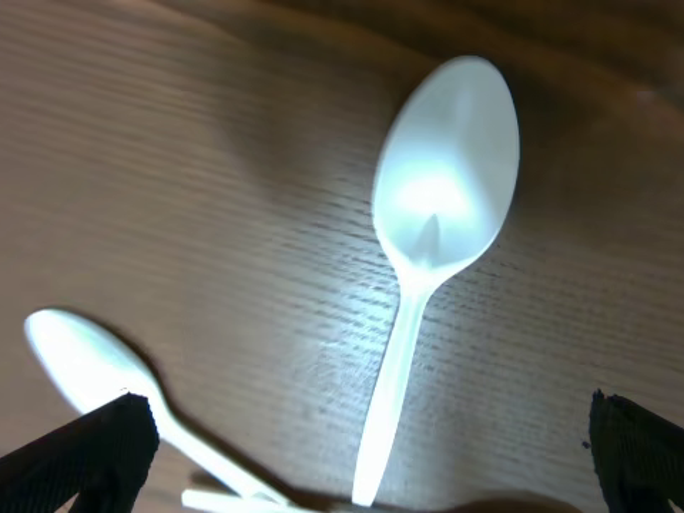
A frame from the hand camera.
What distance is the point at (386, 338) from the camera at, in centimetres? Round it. Close to 16 cm.
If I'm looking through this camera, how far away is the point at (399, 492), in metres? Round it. 0.18 m.
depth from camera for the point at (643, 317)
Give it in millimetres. The depth is 138 mm.
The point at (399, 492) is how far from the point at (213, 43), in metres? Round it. I'd say 0.17 m.
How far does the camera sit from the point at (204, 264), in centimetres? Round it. That's 16 cm.
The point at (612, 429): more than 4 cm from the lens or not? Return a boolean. True
